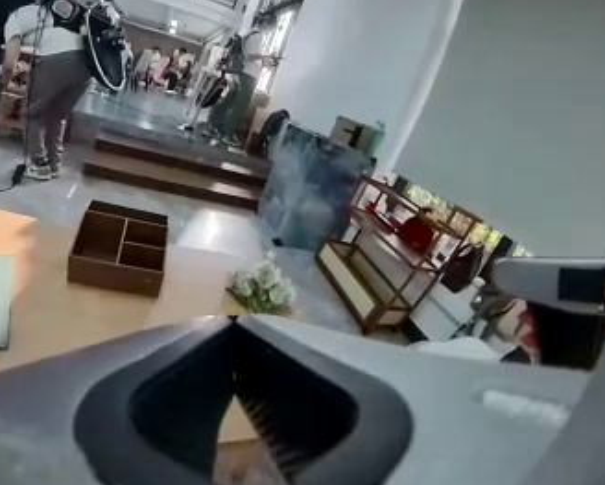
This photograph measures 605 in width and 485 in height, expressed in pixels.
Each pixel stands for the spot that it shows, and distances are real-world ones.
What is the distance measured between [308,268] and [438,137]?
118.9cm

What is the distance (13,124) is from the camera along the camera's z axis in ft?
3.90

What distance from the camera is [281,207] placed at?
74.90 inches

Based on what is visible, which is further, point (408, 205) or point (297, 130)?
point (297, 130)

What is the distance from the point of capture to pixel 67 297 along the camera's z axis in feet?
1.32

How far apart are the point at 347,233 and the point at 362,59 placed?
56.23 inches

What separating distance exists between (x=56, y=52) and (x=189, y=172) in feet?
4.42

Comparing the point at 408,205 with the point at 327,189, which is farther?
the point at 327,189

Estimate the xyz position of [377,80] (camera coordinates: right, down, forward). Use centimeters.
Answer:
(62.9, -119.5, 193.0)

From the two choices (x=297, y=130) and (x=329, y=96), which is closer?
(x=297, y=130)

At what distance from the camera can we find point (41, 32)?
69.1 centimetres

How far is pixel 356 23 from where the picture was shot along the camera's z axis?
6.745 feet

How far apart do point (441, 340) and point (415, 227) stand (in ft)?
2.16

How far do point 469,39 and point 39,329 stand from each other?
2396 mm

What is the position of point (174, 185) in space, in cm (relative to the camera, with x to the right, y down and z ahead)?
(-91.6, -39.3, 182.9)

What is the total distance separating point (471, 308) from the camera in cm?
137.9

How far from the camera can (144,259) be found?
20.84 inches

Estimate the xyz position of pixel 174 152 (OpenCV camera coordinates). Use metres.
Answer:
(-1.052, -0.735, 2.051)

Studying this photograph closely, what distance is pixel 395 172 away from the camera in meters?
1.98

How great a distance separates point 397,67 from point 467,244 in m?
1.30

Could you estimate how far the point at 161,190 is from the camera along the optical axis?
1.80m
